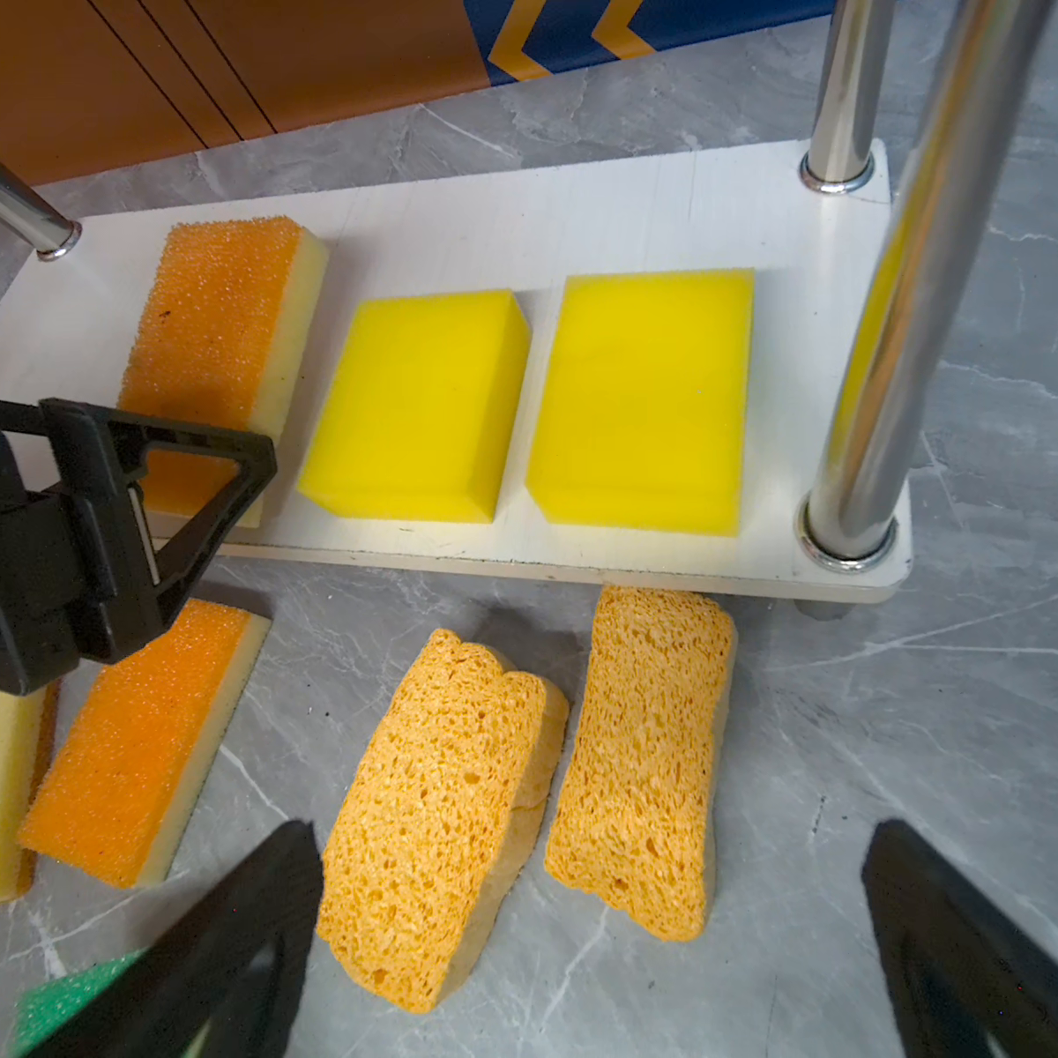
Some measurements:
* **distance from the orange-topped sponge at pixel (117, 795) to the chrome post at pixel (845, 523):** 326 mm
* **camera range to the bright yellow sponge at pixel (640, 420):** 196 mm
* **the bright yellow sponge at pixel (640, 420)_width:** 68 mm
